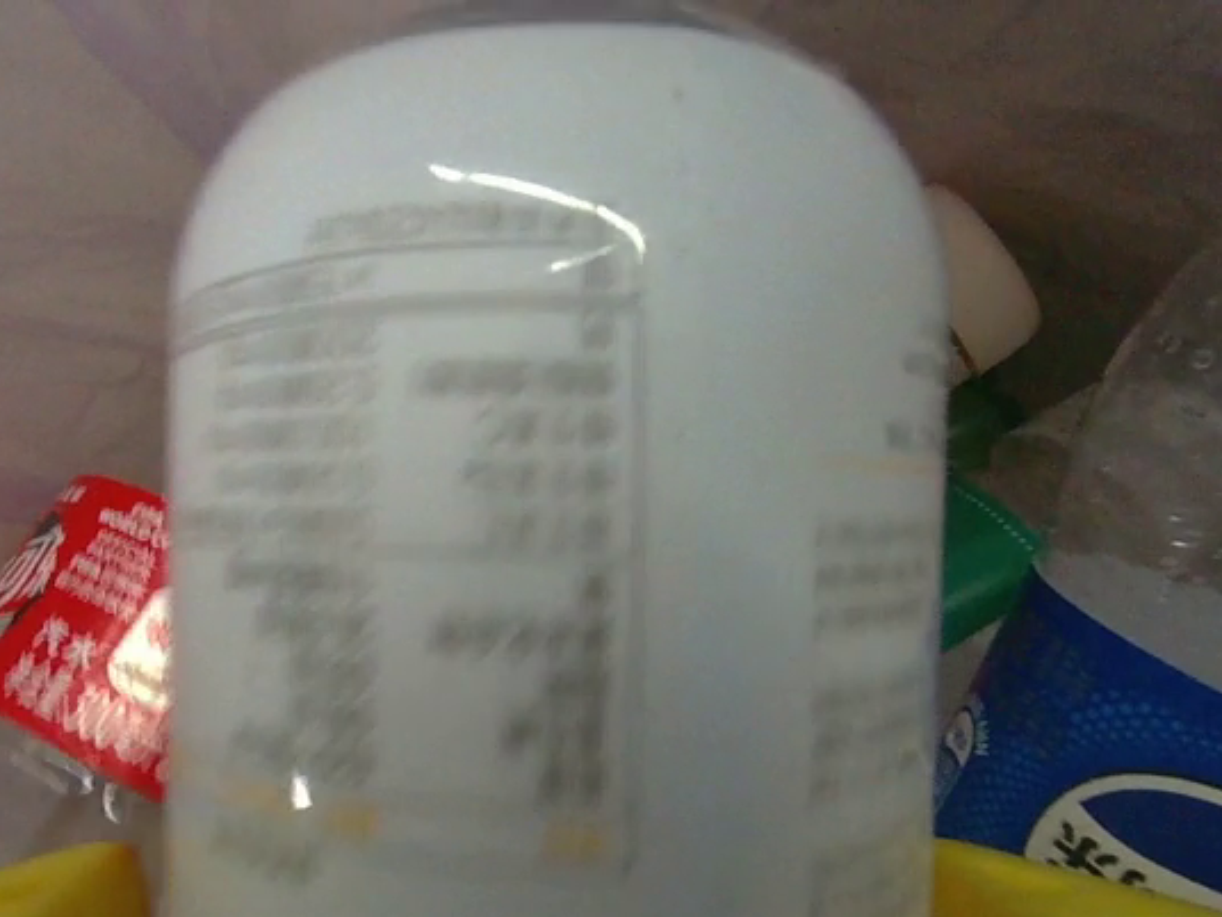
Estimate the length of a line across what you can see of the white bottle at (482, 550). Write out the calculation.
Actual span ≈ 6.3 cm
Opposite edges: (173, 544), (941, 561)
Span in pixels = sqrt((941 - 173)^2 + (561 - 544)^2) = 768 px
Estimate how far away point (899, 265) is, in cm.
6.7
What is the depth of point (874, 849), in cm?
6.8
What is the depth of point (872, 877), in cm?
6.8
